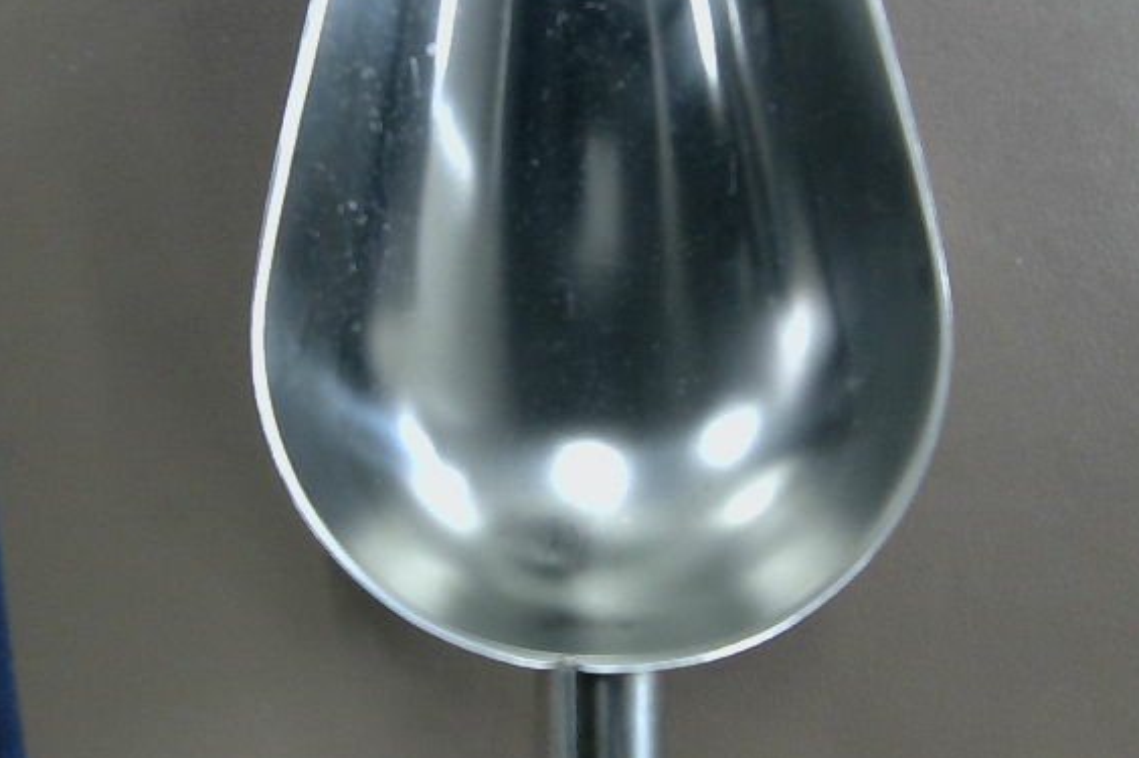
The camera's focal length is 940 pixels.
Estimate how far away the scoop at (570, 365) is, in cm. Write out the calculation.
Actual span ≈ 11.3 cm
Edges: (253, 365), (945, 365)
Span in the image = 945 - 253 = 692 px
Distance from the camera = focal length × actual span / span in the image = 940 × 11.3 / 692 = 15.3 cm
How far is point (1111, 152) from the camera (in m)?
0.171
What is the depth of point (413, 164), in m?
0.158
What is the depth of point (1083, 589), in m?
0.175
